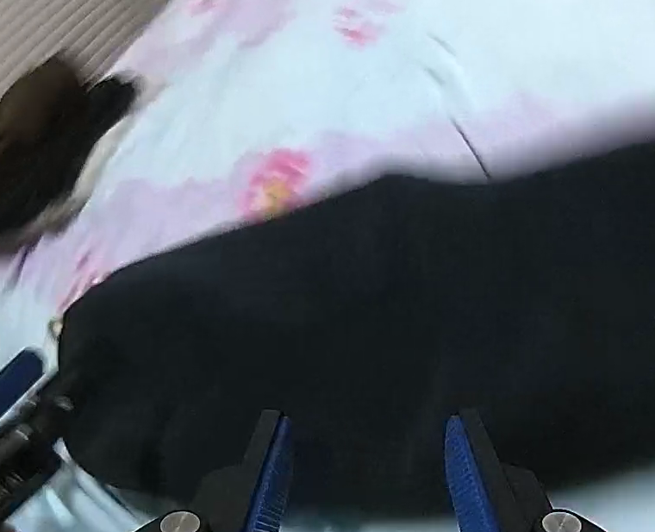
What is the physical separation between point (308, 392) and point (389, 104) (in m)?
0.229

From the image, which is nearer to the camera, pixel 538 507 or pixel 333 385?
pixel 538 507

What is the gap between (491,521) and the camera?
0.076 metres

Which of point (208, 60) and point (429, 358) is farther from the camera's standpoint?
point (208, 60)

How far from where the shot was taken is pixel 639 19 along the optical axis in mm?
257

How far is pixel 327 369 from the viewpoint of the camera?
0.694 feet

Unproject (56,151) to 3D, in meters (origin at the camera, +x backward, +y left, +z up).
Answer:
(-0.623, 0.358, 0.151)

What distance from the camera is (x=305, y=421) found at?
0.670 feet

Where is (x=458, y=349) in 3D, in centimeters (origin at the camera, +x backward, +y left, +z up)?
(-18.6, -4.7, -3.0)

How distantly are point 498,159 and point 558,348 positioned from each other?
14.0cm

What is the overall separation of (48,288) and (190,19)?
22.72 inches

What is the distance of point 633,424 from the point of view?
13.8 cm

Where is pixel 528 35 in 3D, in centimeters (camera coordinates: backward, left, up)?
(-30.3, -12.7, 15.0)

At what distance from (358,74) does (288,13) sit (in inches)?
8.37

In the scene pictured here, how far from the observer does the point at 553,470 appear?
5.78 inches

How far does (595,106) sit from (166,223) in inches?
13.82

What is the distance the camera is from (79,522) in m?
0.268

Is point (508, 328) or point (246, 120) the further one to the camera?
point (246, 120)

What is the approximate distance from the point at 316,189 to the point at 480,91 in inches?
4.97

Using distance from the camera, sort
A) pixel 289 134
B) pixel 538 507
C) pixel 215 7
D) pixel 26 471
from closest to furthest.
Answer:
pixel 538 507 < pixel 26 471 < pixel 289 134 < pixel 215 7

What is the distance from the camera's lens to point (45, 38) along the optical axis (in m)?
1.413

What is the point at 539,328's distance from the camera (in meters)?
0.172

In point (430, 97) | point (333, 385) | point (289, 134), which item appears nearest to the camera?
point (333, 385)
